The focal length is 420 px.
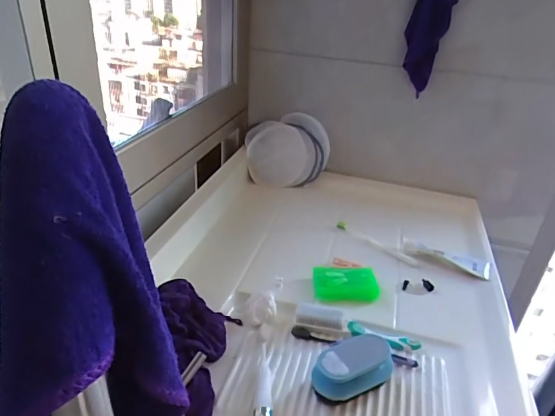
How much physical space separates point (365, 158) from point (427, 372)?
576 mm

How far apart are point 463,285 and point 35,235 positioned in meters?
0.739

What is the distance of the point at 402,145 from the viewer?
102.2 cm

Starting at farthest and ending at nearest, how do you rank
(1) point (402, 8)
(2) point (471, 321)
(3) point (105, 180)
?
1. (1) point (402, 8)
2. (2) point (471, 321)
3. (3) point (105, 180)

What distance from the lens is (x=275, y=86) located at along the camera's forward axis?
1.186 metres

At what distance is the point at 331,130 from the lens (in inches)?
40.37

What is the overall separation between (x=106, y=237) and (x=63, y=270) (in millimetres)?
19

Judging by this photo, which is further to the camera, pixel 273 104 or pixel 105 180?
pixel 273 104

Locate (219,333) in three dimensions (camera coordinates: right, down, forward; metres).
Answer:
(-0.083, 0.181, 0.605)

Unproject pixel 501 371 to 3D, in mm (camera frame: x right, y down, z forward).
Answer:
(337, 247, 632)

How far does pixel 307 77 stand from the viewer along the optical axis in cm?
115.4

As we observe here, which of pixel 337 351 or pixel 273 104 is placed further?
pixel 273 104

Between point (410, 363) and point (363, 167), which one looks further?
point (363, 167)

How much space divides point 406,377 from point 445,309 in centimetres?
16.0

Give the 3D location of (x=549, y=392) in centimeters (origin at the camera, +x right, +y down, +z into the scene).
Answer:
(62.9, 42.6, 96.9)

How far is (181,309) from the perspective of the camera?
0.597 metres

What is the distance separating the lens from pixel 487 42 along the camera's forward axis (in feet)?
3.055

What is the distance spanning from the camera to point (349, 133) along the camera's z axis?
1.022 meters

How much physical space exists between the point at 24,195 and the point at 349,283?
0.602 metres

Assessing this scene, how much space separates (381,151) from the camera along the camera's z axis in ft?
3.411

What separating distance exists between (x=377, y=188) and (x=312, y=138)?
0.671ft

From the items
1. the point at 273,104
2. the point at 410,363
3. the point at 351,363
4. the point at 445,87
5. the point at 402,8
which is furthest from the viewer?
the point at 273,104

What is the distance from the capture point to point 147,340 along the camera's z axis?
7.39 inches
